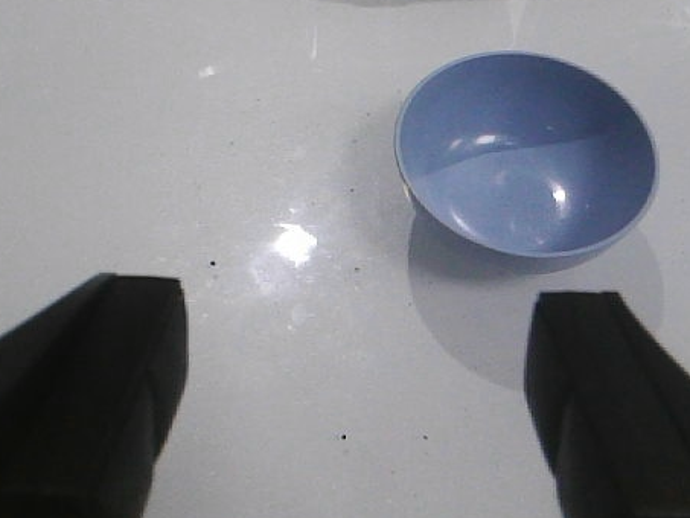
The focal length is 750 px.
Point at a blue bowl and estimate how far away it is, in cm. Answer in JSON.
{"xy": [524, 154], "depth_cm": 44.3}
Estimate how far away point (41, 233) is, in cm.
41.8
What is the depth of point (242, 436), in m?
0.352
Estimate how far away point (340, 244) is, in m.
0.415
